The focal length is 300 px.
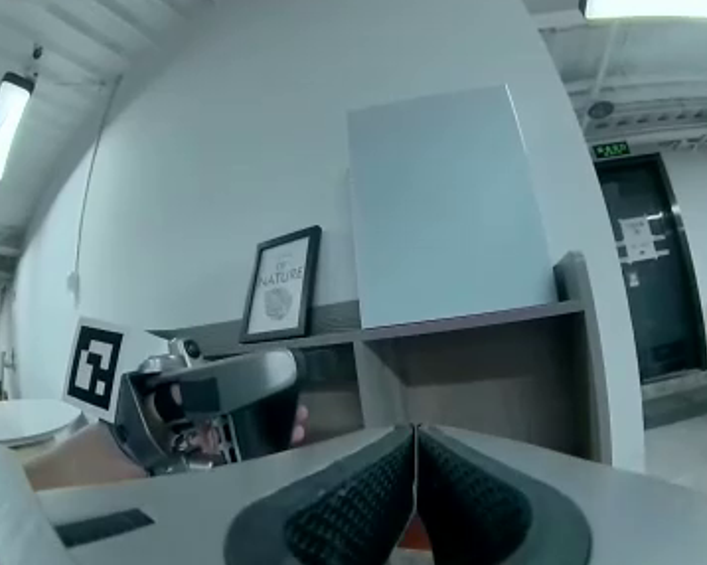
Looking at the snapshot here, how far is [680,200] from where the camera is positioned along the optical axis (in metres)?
1.881

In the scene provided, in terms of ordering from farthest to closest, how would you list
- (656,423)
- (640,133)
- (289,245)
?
(640,133) → (656,423) → (289,245)

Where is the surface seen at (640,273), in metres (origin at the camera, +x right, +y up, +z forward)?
(2.892, 0.096, 2.154)

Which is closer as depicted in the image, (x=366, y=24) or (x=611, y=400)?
(x=611, y=400)

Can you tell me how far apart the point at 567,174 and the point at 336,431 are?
577 mm

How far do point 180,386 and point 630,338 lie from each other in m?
0.506

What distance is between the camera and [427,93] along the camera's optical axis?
1.607ft

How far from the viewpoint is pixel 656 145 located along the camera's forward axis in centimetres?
198.7

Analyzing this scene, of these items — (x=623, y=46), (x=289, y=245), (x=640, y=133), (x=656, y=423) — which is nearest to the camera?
(x=289, y=245)

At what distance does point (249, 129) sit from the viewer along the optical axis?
0.707m

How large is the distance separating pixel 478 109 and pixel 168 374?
46.0 cm

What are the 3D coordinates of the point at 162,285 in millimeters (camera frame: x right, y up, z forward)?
(-536, -8, 803)

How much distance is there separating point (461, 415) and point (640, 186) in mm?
3589

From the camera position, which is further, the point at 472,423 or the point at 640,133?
the point at 640,133

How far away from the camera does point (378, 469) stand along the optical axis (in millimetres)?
81

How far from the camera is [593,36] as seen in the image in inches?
44.48

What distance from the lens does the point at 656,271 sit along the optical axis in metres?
2.059

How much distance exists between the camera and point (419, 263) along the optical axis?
14.48 inches

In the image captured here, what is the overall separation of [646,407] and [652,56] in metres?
3.079

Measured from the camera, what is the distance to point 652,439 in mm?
1521

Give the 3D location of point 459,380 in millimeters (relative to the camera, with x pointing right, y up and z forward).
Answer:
(153, -148, 410)

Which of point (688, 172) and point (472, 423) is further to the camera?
point (688, 172)

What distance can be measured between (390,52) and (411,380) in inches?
25.73
